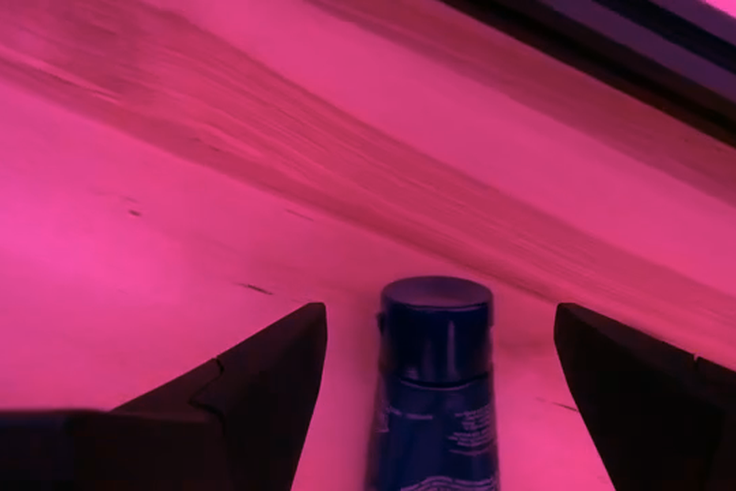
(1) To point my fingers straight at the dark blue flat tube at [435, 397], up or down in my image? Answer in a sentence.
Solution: For the jaws to point directly at the dark blue flat tube at [435, 397], the camera frame direction is down.
